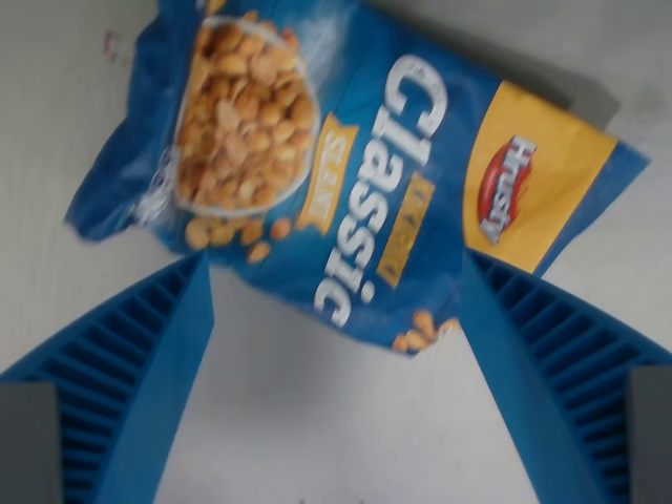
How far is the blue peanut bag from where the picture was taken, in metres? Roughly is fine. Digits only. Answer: 0.29
